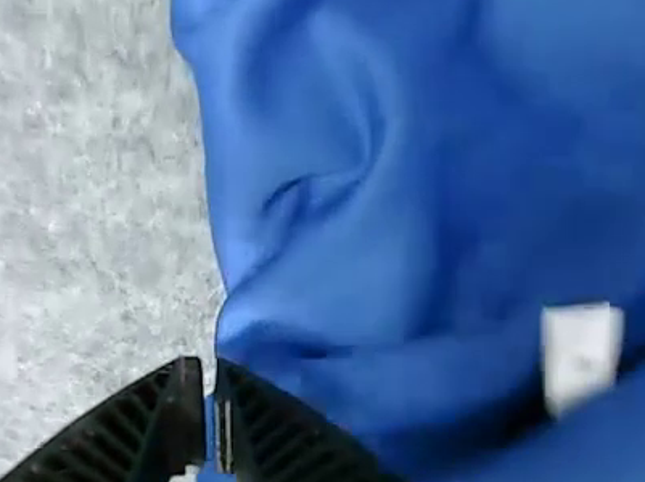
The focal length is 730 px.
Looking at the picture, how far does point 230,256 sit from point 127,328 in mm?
35

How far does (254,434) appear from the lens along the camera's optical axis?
10.8cm

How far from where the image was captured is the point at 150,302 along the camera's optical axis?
0.518 feet

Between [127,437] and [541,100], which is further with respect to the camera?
[541,100]

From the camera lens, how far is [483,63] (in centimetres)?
13.9

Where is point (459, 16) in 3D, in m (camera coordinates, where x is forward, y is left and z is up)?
(0.135, -0.024, 0.040)

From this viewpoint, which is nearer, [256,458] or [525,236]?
[256,458]

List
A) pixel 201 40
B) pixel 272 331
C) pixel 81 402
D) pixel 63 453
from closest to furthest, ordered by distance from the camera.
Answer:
pixel 63 453 → pixel 201 40 → pixel 272 331 → pixel 81 402

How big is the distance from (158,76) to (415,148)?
0.164 ft

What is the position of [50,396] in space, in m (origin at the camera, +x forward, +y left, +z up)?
(0.167, 0.064, -0.037)

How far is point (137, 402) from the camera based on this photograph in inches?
4.47

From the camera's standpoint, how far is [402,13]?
0.434ft

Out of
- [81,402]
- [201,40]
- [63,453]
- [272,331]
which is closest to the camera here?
[63,453]

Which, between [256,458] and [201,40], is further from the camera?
[201,40]

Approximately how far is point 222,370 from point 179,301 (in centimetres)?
3.6

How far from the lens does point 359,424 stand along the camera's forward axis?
6.03 inches

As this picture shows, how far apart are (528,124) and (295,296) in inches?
2.16

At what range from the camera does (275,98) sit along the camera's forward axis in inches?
5.23

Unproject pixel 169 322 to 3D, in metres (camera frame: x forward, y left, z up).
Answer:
(0.160, 0.034, -0.018)

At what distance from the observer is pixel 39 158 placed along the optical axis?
141 mm

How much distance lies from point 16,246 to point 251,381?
6.3cm

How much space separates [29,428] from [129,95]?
8.8cm

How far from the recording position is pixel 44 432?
0.565 ft
